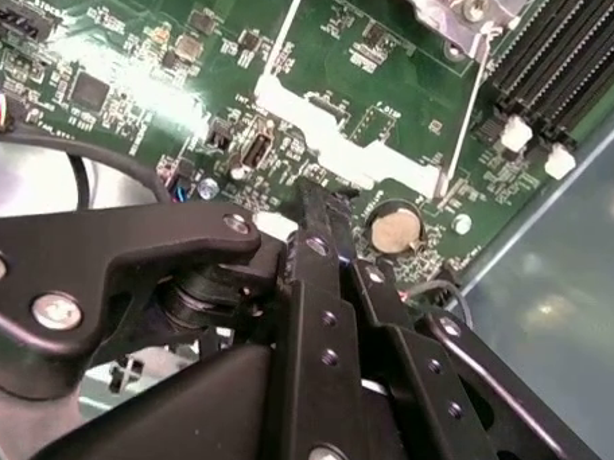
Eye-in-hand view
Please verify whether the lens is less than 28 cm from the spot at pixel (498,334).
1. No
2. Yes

2

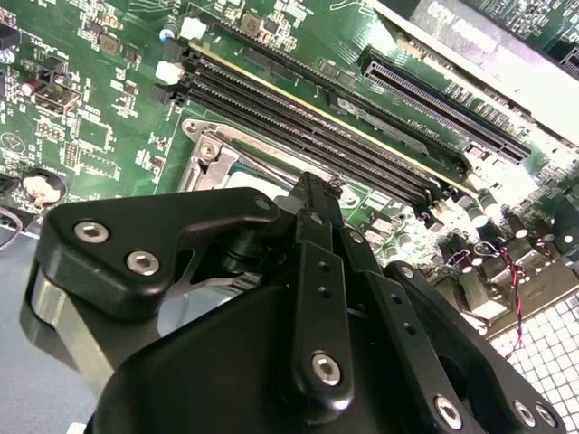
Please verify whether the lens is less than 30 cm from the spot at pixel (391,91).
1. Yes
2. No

1

